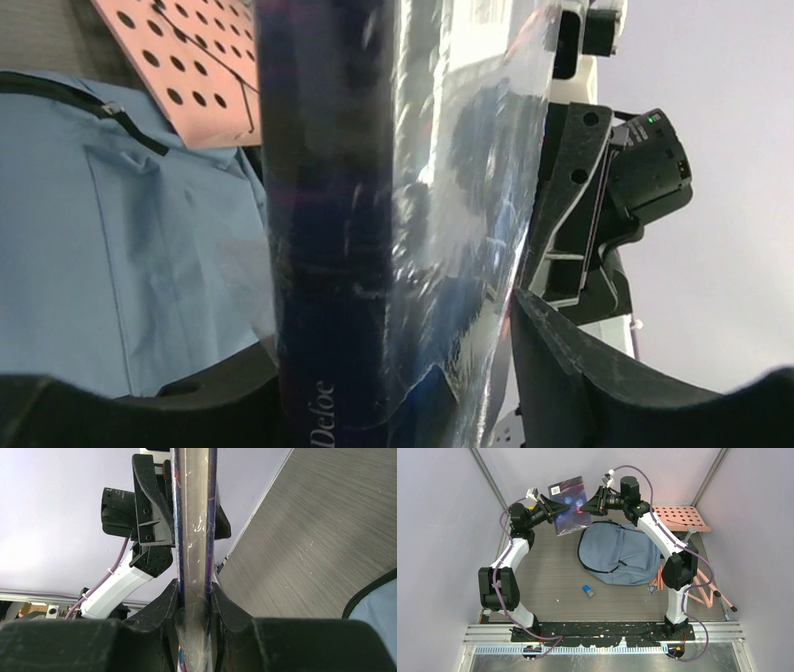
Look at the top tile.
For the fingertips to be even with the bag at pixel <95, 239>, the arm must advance 5.8 inches.
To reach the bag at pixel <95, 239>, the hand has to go left.
